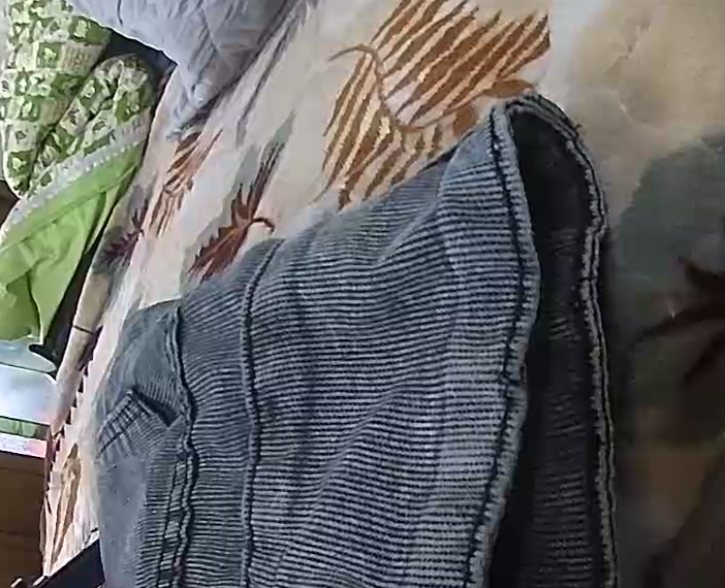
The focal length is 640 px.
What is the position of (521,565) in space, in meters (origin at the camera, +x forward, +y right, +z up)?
(0.089, 0.025, -0.041)

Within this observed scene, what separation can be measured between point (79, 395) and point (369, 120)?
0.598 meters

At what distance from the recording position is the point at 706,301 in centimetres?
10.1

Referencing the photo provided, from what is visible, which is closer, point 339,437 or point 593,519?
point 593,519

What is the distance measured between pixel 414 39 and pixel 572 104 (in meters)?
0.159

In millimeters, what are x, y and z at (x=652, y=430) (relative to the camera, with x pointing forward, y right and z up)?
(102, 51, -22)

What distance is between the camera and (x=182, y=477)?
0.169m

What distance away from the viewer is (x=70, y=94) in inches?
28.03

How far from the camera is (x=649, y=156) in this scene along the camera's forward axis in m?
0.107

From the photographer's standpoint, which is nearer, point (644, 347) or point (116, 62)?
point (644, 347)

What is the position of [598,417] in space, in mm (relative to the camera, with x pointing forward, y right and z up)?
(94, 37, -18)

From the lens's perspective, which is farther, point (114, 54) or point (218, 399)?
point (114, 54)

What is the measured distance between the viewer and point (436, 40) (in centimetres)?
24.6

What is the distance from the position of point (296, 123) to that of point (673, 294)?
27.6cm

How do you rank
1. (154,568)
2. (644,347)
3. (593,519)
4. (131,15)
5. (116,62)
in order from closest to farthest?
(593,519), (644,347), (154,568), (131,15), (116,62)

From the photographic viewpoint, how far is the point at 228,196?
0.411 m

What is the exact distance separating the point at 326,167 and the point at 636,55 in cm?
19.2

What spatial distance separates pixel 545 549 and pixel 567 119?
0.270 feet

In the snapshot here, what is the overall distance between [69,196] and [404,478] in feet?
2.384

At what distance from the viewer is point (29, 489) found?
42.56 inches

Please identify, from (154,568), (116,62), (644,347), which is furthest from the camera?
(116,62)

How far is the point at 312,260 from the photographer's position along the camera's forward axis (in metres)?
0.144

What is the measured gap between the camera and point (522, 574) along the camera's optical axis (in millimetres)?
89
